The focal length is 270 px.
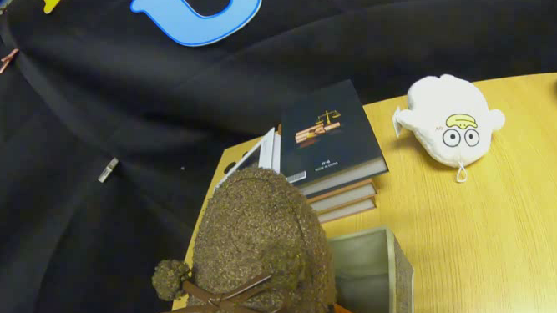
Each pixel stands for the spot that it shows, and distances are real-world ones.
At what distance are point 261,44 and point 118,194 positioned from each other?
2.553 ft

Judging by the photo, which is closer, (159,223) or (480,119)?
(480,119)

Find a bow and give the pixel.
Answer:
(214, 305)

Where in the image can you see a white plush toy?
(453,122)

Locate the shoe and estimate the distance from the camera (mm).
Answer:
[260,264], 116 mm

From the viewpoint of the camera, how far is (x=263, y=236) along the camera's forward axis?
0.13m

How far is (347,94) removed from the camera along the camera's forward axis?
528 mm

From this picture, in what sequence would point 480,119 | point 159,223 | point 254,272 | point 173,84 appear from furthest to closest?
point 159,223 > point 173,84 > point 480,119 > point 254,272

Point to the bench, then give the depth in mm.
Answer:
(530,247), 235 mm

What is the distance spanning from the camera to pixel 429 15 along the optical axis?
52.6 centimetres

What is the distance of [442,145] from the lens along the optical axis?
376 mm

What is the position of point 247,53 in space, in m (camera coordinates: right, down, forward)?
(-0.091, -0.321, 0.689)

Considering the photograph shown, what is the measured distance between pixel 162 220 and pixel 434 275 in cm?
97.7

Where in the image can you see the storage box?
(377, 280)

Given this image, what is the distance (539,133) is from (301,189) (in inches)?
18.79

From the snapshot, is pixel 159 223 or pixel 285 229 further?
pixel 159 223

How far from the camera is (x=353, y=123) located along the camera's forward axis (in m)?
0.45

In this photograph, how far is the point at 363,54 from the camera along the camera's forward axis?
64.9 centimetres

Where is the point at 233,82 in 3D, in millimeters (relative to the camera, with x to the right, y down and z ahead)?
(-132, -244, 750)

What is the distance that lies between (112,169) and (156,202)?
0.24 m

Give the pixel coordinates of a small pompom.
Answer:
(170,279)

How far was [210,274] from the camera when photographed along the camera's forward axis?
12.1 centimetres

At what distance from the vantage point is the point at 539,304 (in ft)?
0.56
